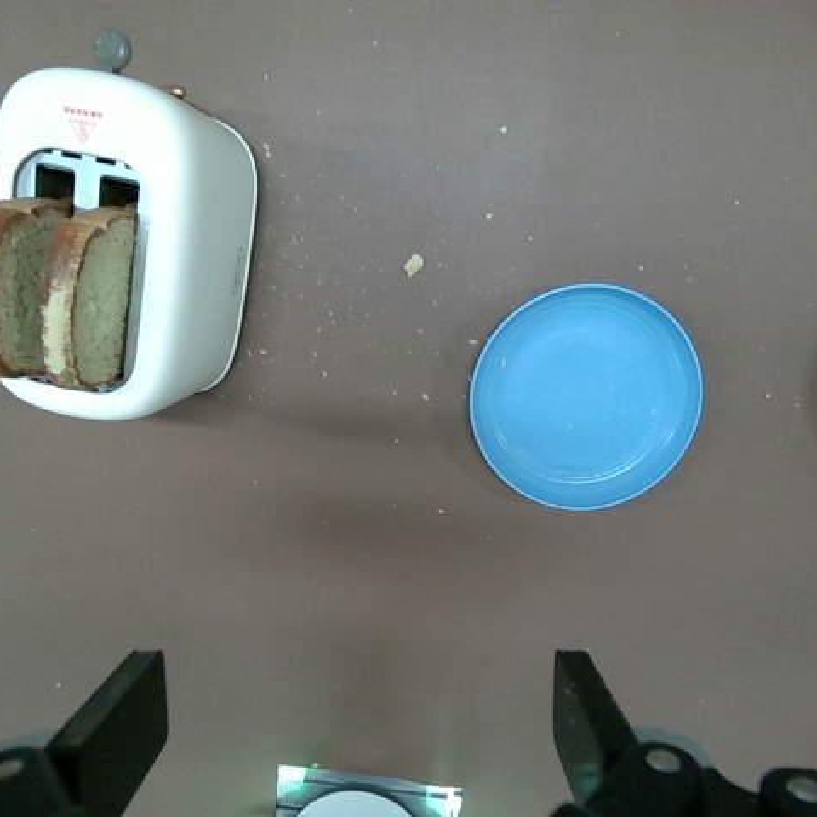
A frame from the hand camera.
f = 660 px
In which direction and by how much should the end effector translate sideways to align with the grey knob, in inches? No need to be exact.
Answer:
left: 7
how far left or right do the fingers have to go to be in line with the slice near x=89, y=259
(in inches) No need to be exact.
Answer:
left: 7
Teleop check: in the wrist view, should I jog up or down to line up with the slice near x=89, y=259, and how far, in inches? No need to be exact.
Answer:
up: 5
In the camera on the hand, the grey knob is how much up or down from the gripper center line, in inches? No need to be exact.
Answer:
up: 11
